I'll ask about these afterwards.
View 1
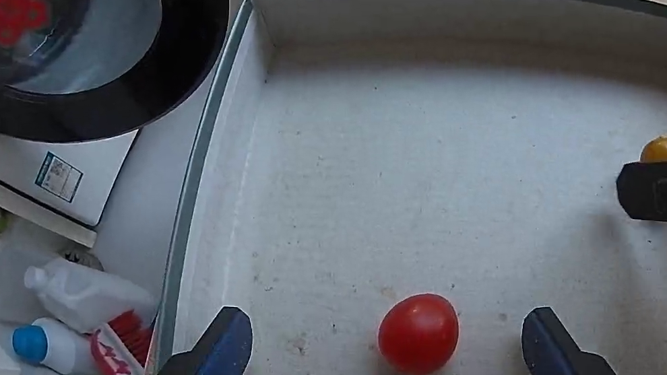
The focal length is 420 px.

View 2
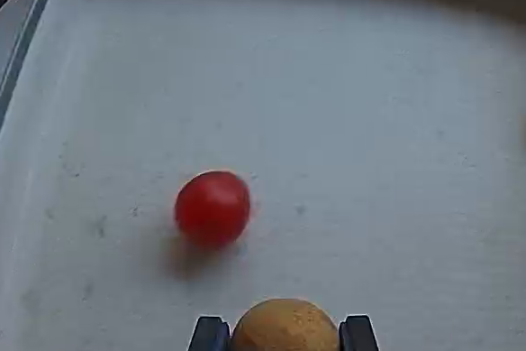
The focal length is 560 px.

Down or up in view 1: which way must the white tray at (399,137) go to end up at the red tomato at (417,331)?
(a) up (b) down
(b) down
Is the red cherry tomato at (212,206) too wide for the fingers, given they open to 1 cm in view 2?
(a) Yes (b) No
(a) Yes
